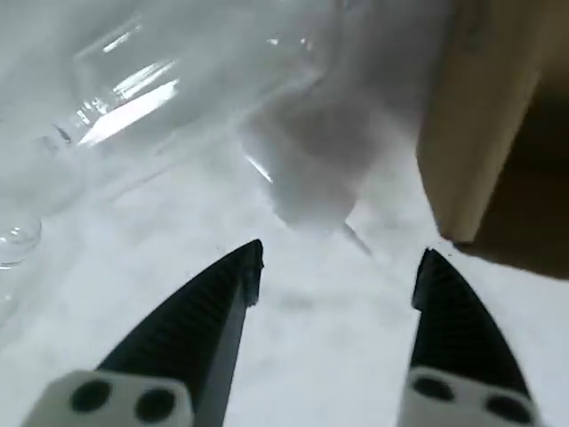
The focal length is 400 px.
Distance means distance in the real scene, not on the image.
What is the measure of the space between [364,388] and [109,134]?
0.497ft

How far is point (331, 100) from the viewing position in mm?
132

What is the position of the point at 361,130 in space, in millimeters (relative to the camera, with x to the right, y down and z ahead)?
(23, -28, 135)

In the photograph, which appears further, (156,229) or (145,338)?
(156,229)

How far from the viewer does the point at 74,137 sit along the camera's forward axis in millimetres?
152

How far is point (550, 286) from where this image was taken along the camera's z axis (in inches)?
5.84

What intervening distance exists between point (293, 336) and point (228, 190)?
0.236ft

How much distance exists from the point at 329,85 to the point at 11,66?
113 mm

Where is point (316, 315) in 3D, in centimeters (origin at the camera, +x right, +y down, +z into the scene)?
(0.9, 4.3, 16.9)

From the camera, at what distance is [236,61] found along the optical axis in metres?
0.131

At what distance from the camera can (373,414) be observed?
189 mm

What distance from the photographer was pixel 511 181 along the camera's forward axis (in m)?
0.132

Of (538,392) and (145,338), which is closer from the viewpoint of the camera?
(145,338)

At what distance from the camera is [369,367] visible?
0.177 m

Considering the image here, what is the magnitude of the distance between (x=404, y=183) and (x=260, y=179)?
0.051 m

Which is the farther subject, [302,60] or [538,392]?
[538,392]

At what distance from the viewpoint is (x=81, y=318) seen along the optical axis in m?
0.190

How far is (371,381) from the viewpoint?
0.180 m

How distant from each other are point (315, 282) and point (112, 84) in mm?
105

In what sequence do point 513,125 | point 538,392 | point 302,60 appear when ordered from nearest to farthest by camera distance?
point 513,125 < point 302,60 < point 538,392

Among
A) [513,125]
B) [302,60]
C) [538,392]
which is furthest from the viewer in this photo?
[538,392]

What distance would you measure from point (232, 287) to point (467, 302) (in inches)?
2.47

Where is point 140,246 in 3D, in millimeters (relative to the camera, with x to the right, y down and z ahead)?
(-64, 14, 168)
